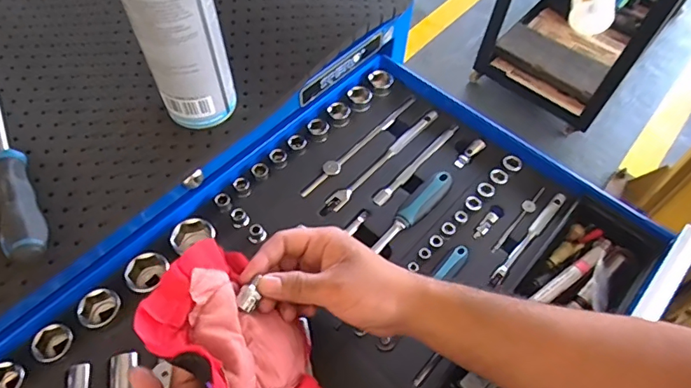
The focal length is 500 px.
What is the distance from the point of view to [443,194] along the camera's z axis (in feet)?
1.720

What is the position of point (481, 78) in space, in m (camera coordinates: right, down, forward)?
(0.503, -0.428, 1.835)

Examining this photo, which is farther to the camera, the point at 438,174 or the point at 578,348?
the point at 438,174

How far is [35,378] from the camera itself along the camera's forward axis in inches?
16.41

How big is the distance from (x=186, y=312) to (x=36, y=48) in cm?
38.0

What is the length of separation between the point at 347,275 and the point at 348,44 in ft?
0.855

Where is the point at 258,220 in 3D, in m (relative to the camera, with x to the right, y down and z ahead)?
(-0.091, 0.027, 0.516)

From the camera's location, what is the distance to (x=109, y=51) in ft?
1.738

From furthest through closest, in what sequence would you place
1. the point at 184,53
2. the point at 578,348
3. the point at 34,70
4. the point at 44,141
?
the point at 34,70 > the point at 44,141 > the point at 184,53 > the point at 578,348

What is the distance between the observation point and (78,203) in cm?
42.3

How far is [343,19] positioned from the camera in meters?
0.531

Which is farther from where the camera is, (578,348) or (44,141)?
(44,141)

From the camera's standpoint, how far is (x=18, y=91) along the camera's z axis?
0.495 meters

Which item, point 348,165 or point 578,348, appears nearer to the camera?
point 578,348

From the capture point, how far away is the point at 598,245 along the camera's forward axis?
52.6cm

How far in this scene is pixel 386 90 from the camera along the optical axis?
612 millimetres

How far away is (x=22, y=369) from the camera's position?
16.37 inches

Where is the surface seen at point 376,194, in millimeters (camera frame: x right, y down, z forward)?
(34, 1, 531)

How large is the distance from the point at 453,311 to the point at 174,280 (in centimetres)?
20.6

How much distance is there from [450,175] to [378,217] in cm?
9.6

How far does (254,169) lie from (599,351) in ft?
1.182

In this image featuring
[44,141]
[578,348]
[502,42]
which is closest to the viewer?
[578,348]

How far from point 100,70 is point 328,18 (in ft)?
0.803
